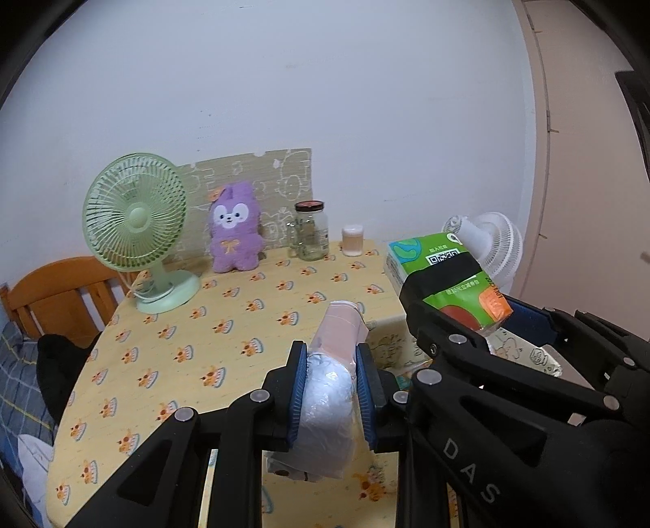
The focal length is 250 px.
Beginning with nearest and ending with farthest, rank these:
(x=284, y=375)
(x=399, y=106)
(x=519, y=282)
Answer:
(x=284, y=375)
(x=399, y=106)
(x=519, y=282)

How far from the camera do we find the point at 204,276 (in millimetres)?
580

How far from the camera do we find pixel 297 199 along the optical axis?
2.180 feet

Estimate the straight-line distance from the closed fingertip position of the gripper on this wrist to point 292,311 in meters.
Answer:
0.321

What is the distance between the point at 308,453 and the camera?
77mm

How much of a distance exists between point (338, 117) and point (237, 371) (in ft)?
2.144

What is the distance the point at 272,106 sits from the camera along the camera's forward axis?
1.706ft

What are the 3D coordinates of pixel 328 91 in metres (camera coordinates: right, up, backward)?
(0.002, 0.523, -0.534)

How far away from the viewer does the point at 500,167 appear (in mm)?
780

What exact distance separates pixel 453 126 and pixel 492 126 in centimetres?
23.4

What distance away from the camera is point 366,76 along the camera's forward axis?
528 mm

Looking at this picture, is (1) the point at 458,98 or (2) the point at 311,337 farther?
(1) the point at 458,98

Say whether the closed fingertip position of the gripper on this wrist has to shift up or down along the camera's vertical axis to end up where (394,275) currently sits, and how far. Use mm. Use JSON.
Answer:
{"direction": "up", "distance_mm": 40}

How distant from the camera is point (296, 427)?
0.251 feet

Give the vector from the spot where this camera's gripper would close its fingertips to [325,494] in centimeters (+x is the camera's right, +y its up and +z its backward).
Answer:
(-0.2, -16.5, -4.6)

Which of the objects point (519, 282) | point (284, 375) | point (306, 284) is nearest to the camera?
point (284, 375)

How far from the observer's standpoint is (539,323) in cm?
9.8

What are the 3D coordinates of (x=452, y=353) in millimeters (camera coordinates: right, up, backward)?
(42, -23, -75)

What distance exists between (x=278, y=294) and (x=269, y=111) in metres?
0.474

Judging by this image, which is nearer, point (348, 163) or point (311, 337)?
point (311, 337)

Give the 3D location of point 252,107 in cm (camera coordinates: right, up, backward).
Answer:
(-19.4, 45.6, -50.8)

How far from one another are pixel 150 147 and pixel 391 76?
712 mm

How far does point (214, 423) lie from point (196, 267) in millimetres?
643

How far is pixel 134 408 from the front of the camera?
0.786 ft

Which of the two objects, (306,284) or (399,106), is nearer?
(306,284)

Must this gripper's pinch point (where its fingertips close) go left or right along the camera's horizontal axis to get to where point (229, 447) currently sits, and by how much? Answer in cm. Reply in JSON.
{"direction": "left", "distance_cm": 2.5}

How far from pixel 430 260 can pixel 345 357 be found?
0.246ft
